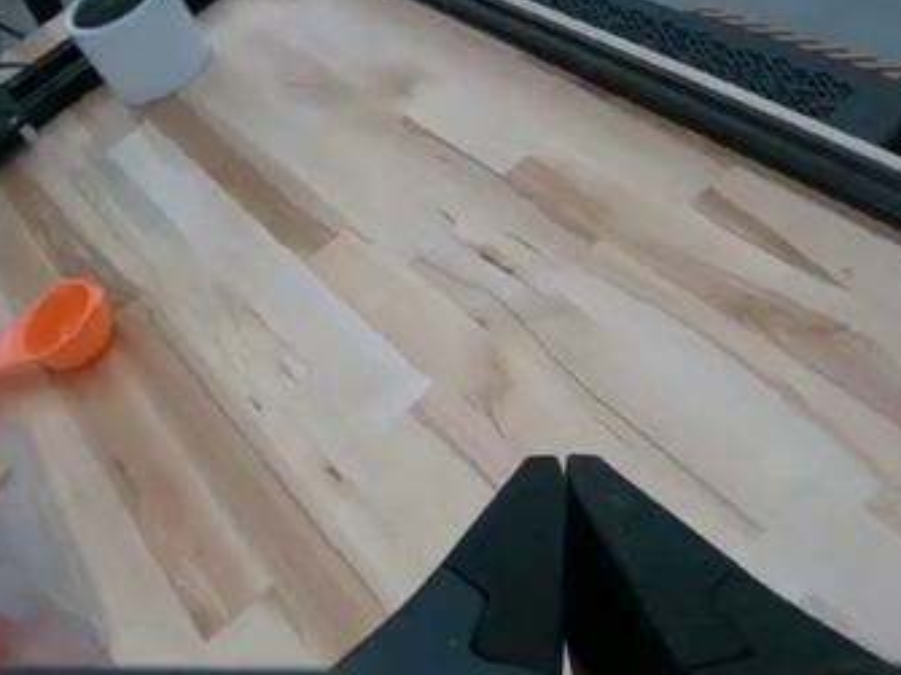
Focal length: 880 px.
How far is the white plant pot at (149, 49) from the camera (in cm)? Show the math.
Physical size ≈ 8.9 cm
Edges: (96, 63), (187, 11)
Size in pixels = √((187 - 96)² + (63 - 11)²) = 105 px
Distance from the camera = focal length × physical size / size in pixels = 880 × 8.9 / 105 = 74.6 cm
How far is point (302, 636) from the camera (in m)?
0.43
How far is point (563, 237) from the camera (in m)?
0.53
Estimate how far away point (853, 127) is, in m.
0.90
